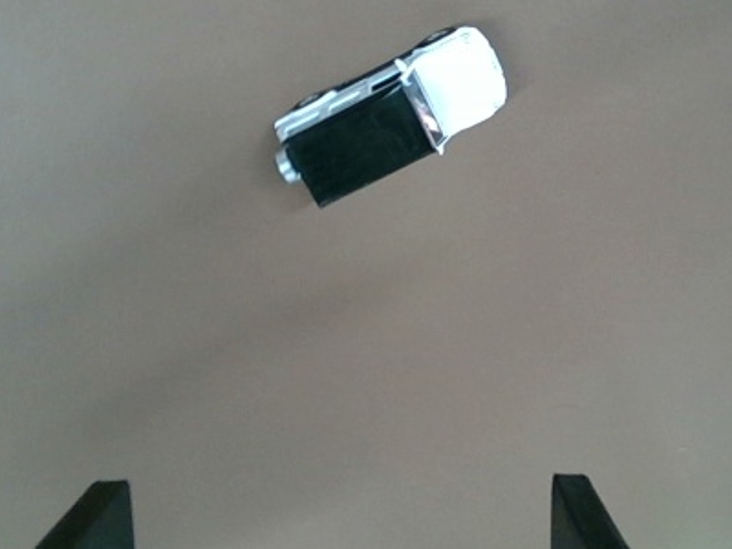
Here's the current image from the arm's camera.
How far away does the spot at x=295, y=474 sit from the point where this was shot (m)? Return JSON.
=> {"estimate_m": 0.525}
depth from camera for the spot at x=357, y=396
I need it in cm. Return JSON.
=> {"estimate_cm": 49.7}
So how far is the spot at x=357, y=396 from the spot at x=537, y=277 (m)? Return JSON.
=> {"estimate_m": 0.147}
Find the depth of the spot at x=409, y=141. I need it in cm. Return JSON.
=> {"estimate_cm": 36.9}
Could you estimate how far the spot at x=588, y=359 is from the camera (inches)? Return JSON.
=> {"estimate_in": 19.3}
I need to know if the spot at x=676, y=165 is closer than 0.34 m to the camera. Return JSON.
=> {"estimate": false}
